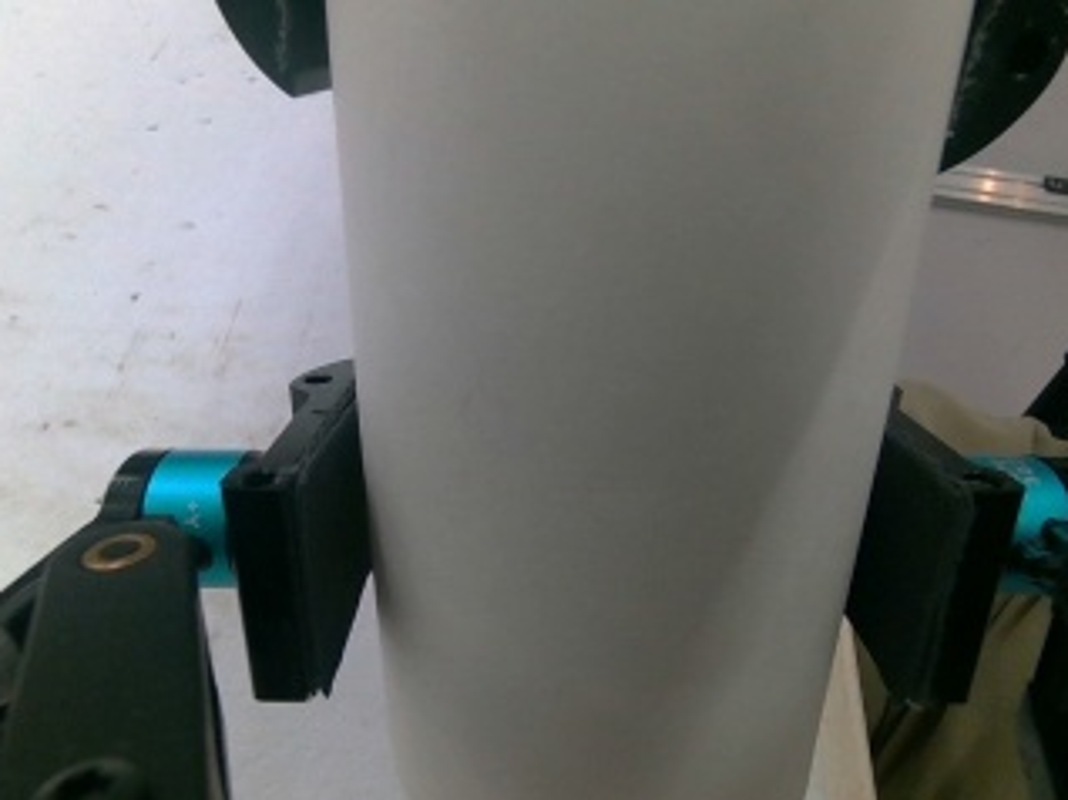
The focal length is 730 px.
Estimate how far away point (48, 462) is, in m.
0.196
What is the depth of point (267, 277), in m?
0.231
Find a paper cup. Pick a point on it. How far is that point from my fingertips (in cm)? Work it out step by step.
Where the fingertips would meet: at (583, 451), depth ≈ 11.4 cm
Paper cup: at (633, 388), depth ≈ 6.1 cm
Ahead = object depth − fingertip depth = 6.1 − 11.4 = -5.3 cm
Right of the fingertips ≈ 0.0 cm
Down from the fingertips ≈ -0.9 cm
Total distance = √(ahead² + right² + down²) = √((-5.3)² + 0.0² + (-0.9)²) = 5.4 cm
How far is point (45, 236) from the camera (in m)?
0.238
